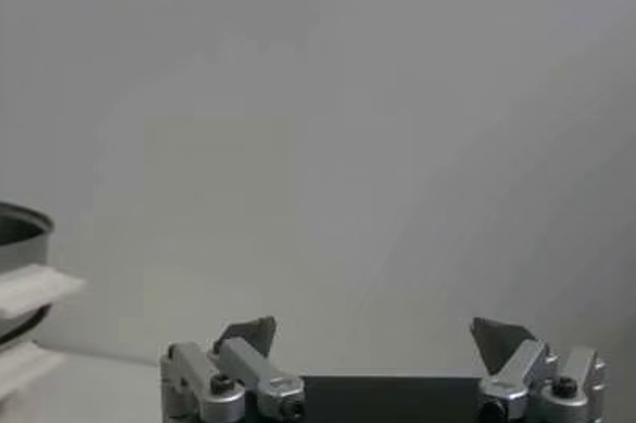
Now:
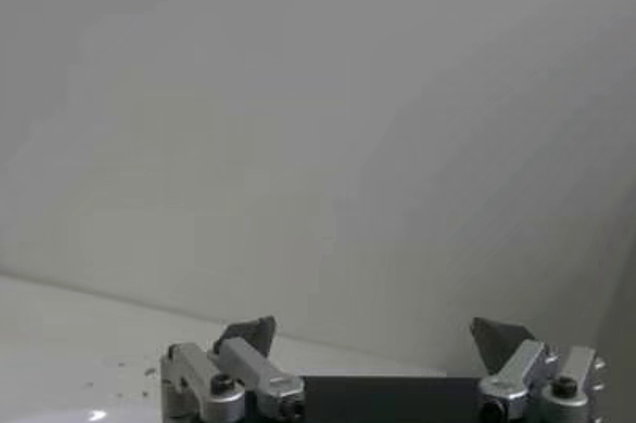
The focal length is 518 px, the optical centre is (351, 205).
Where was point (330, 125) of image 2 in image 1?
[381, 193]
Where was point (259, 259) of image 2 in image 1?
[322, 325]
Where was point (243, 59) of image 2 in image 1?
[295, 138]
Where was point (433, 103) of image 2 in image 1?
[478, 163]
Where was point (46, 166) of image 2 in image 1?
[121, 252]
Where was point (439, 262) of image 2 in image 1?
[498, 316]
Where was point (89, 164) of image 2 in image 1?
[159, 247]
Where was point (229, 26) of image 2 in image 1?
[279, 109]
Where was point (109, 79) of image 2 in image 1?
[173, 168]
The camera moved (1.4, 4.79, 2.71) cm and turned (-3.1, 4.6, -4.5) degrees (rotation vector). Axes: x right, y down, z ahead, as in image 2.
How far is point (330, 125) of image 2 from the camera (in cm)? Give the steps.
Match in image 1: (381, 193)
Lens distortion: small
With the camera's turn undone = (381, 193) rotated by (3.1, -4.6, 4.5) degrees = (341, 166)
Parallax in y = 166 − 125 = 41 px
Pixels from centre = 166 − 205 = -39 px
Depth = (focal length × move down − pixels from centre × move ahead) / parallax = (518 × 4.79 − (-39) × 2.71) / 41 = (2481.22 − (-105.69)) / 41 = 2586.91 / 41 = 63.1 cm
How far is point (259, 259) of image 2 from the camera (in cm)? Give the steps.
Match in image 1: (322, 325)
Lens distortion: small
With the camera's turn undone = (322, 325) rotated by (3.1, -4.6, 4.5) degrees = (272, 292)
Parallax in y = 292 − 259 = 33 px
Pixels from centre = 292 − 205 = 87 px
Depth = (focal length × move down − pixels from centre × move ahead) / parallax = (518 × 4.79 − 87 × 2.71) / 33 = (2481.22 − 235.77) / 33 = 2245.45 / 33 = 68.0 cm
